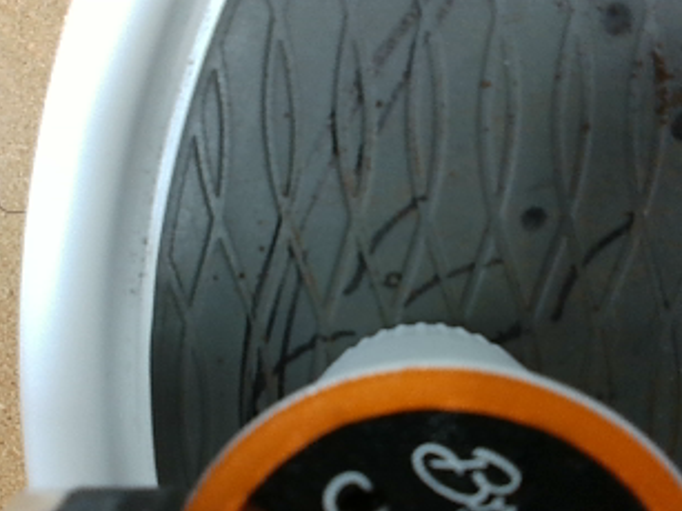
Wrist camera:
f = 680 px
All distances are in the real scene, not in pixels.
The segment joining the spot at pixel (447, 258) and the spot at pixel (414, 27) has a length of 3.2 cm.
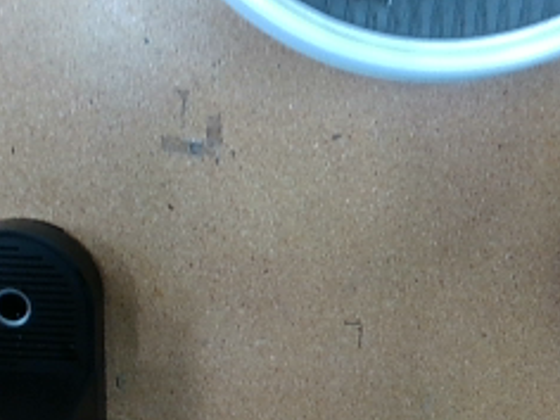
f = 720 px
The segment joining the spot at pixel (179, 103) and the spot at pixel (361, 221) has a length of 16.1 cm.
